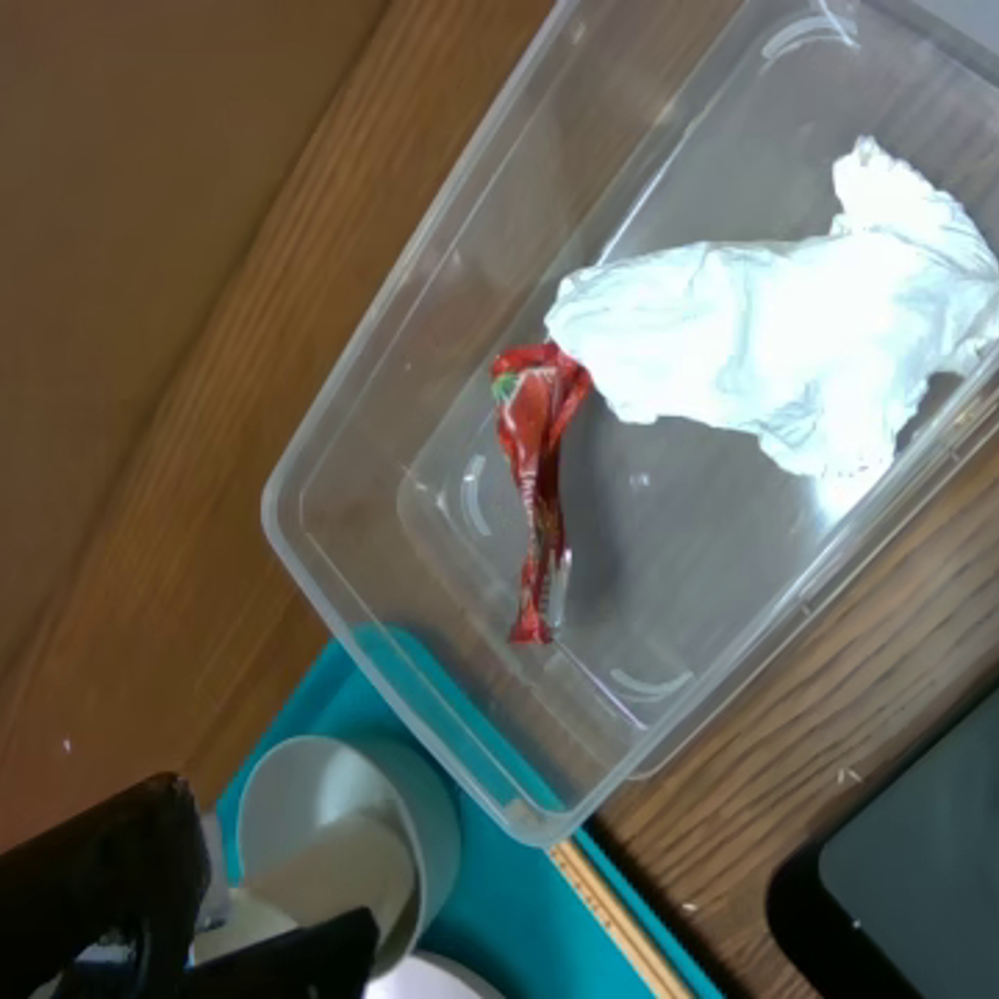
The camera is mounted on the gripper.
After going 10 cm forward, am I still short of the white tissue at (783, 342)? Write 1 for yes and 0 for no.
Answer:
1
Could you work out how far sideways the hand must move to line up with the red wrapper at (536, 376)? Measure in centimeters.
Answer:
Left by 4.3 cm
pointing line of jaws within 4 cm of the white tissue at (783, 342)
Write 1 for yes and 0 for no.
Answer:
0
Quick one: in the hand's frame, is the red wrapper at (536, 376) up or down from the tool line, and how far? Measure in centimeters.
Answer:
Down by 4.6 cm
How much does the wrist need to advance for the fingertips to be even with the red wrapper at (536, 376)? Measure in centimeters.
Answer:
About 31.2 cm
